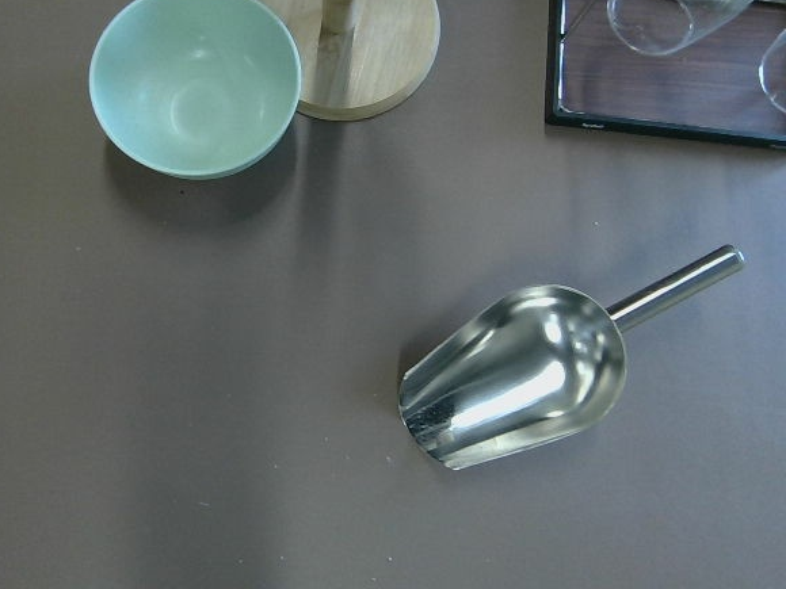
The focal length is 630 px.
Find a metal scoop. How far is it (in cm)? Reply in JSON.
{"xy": [515, 381], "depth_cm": 41.4}
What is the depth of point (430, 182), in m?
0.461
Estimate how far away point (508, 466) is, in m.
0.428
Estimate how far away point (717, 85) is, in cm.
48.4
